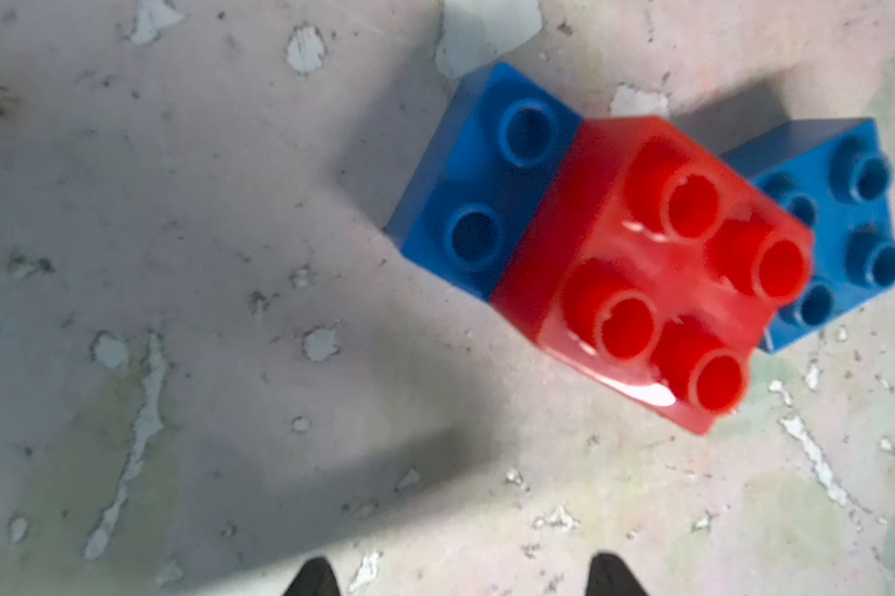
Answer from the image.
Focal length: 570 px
<question>In which direction and by how much should the end effector translate sideways to align with the red brick @ [651, 268]? A rough figure will do. Answer in a sentence.</question>
<answer>The lateral shift required before the jaws line up with the red brick @ [651, 268] is 1 inch to the right.</answer>
<question>Is the blue brick @ [483, 187] less than 3.7 inches away from the gripper tips or not? Reply YES or NO.</question>
<answer>YES.</answer>
<question>Gripper frame: the red brick @ [651, 268]'s up/down offset from the tool axis? A rough figure will do. Answer in a sentence.</question>
<answer>The up/down move of the end effector in its own frame that lines it up with the red brick @ [651, 268] is 2 inches up.</answer>
<question>Estimate the camera's range to the red brick @ [651, 268]. A rough figure will do. Answer in a sentence.</question>
<answer>Relative to the camera, the red brick @ [651, 268] sits at a depth of 3 inches.</answer>
